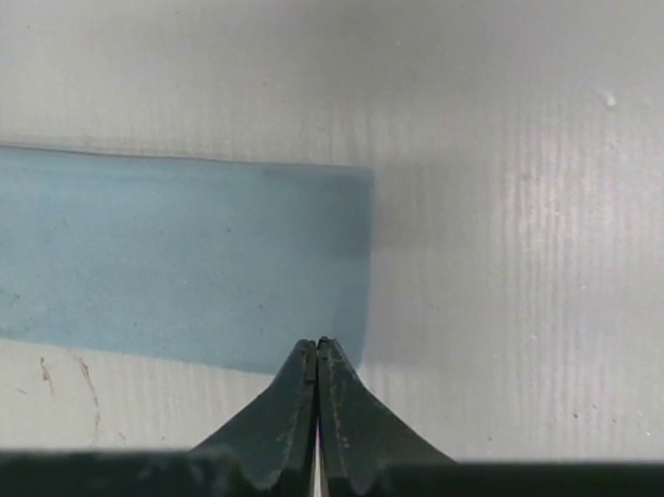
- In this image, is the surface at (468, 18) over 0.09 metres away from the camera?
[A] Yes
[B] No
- [A] Yes
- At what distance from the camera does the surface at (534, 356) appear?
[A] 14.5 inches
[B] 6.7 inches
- [B] 6.7 inches
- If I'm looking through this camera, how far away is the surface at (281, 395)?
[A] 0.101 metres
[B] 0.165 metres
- [A] 0.101 metres
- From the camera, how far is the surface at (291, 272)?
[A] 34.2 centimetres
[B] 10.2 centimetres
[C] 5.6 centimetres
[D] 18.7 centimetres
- [D] 18.7 centimetres
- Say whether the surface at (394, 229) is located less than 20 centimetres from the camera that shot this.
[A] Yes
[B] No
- [A] Yes
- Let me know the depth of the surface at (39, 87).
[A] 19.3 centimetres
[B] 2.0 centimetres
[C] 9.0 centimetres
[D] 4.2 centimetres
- [A] 19.3 centimetres
